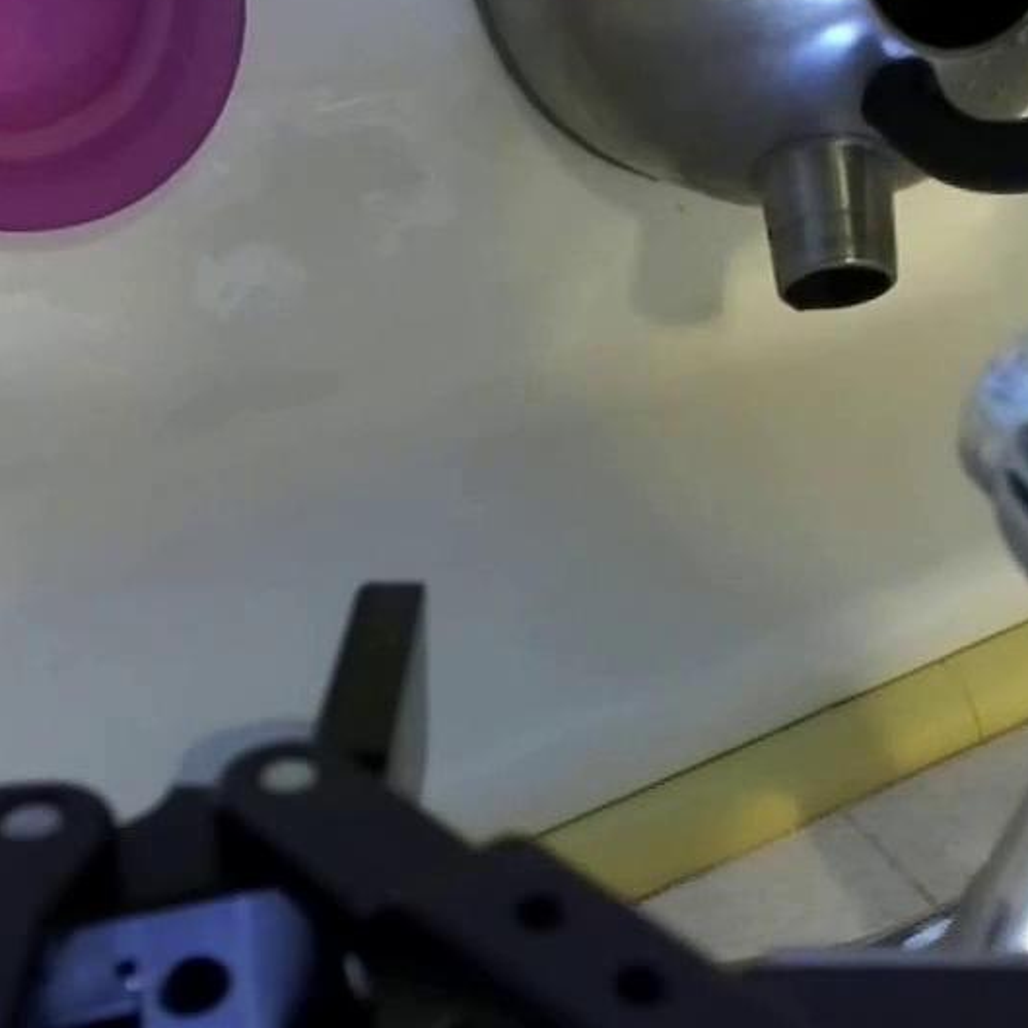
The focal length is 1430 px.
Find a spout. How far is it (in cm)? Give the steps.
Pixel: (822, 179)
Endpoints: (816, 139), (846, 306)
Apparent span = sqrt((846 - 816)**2 + (306 - 139)**2) = 170 px
True span ~ 4.7 cm
Distance = focal length * true span / apparent span = 1430 * 4.7 / 170 = 39.5 cm
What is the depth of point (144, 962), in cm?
11.1
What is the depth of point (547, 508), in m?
0.516
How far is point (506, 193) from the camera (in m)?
0.479
